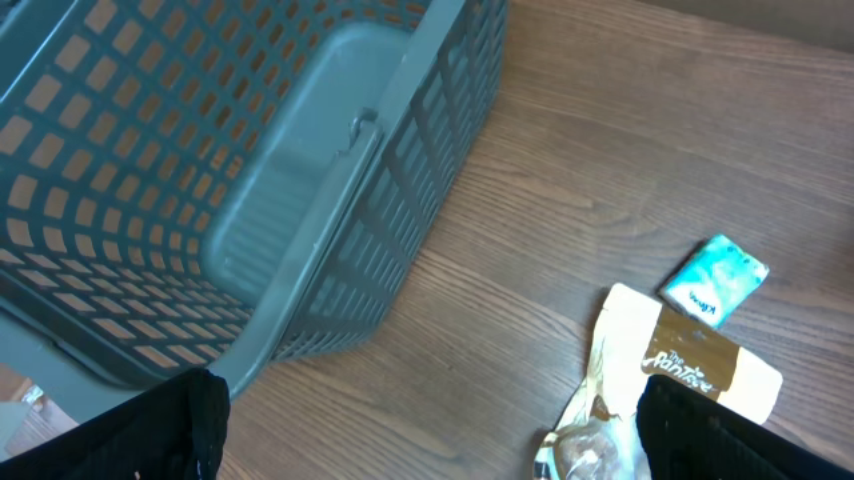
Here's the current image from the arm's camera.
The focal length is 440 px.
The side offset from the fingertips to the beige snack bag at (650, 342) works out to 18.5 centimetres right.
The side-to-side move that centers the gripper on the small teal pack at (722, 274) is 25.8 centimetres right.
Along where the gripper points, the separation between its tips and the small teal pack at (722, 274) is 25.6 centimetres.
Along the gripper's pointing direction, the beige snack bag at (650, 342) lies ahead of the fingertips by 21.5 centimetres.
